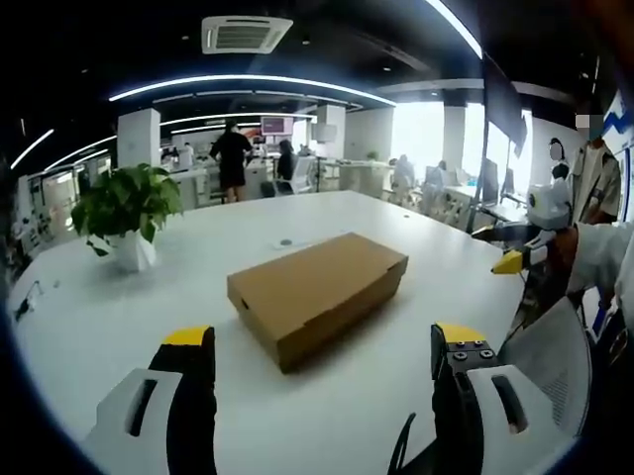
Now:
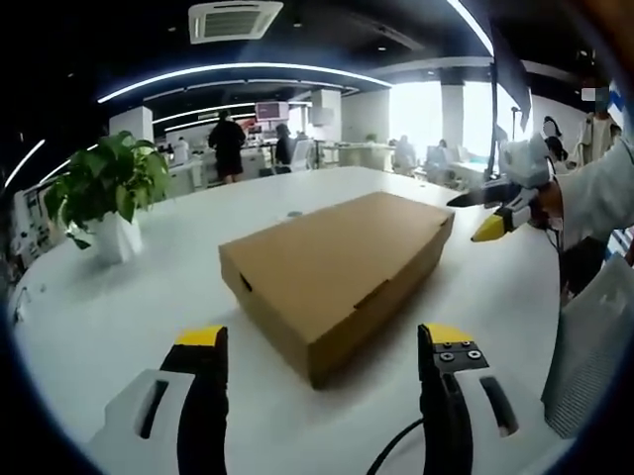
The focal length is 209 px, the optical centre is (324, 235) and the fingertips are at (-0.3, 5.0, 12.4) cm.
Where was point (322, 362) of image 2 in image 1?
[287, 355]
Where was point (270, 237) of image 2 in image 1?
[267, 271]
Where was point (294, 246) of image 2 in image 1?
[281, 279]
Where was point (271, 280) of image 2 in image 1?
[264, 301]
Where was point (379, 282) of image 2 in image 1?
[330, 308]
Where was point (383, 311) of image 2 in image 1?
[334, 326]
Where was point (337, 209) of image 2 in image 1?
[320, 247]
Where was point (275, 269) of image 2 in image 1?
[267, 295]
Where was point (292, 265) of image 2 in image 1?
[278, 293]
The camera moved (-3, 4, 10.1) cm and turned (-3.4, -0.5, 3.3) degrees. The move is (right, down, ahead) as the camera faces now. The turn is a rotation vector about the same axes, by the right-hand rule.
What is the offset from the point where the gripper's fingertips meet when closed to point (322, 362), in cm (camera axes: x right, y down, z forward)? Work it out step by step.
In image 1: (287, 355)
Lens distortion: too large to triangulate
Depth by eye ~ 13.9 cm
Right of the camera ~ -0.2 cm
Down from the camera ~ 9.7 cm
From the fingertips = (right, down, depth) - fingertips = (-0.2, 9.7, 13.9) - (-0.3, 5.0, 12.4) = (0.1, 4.7, 1.5) cm
Would closing now pinch that exact spot? no
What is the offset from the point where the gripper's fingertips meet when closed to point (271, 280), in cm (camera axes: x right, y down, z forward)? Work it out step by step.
In image 1: (264, 301)
Lens distortion: too large to triangulate
Depth by eye ~ 16.1 cm
Right of the camera ~ -4.2 cm
Down from the camera ~ 3.6 cm
From the fingertips = (right, down, depth) - fingertips = (-4.2, 3.6, 16.1) - (-0.3, 5.0, 12.4) = (-3.9, -1.4, 3.7) cm
Would closing now pinch that exact spot? no
